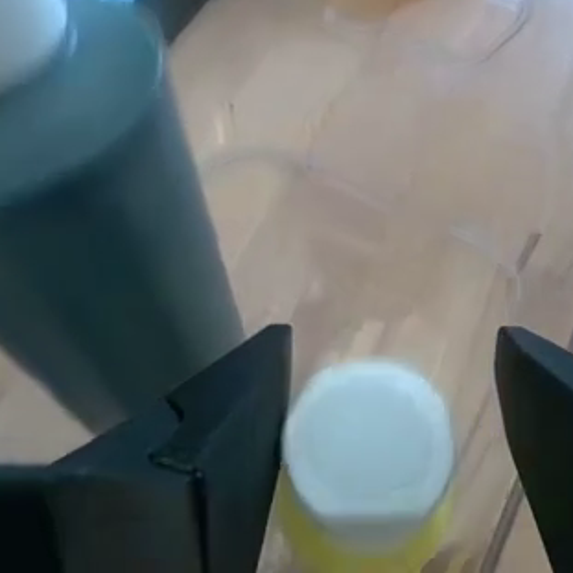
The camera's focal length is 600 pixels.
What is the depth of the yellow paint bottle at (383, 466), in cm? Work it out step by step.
Physical size ~ 2.4 cm
Edge pixels: (282, 466), (452, 466)
Size in the image = 452 - 282 = 170 px
Distance = focal length * physical size / size in the image = 600 * 2.4 / 170 = 8.5 cm
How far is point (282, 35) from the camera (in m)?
0.315
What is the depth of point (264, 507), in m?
0.085
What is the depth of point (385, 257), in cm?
23.4
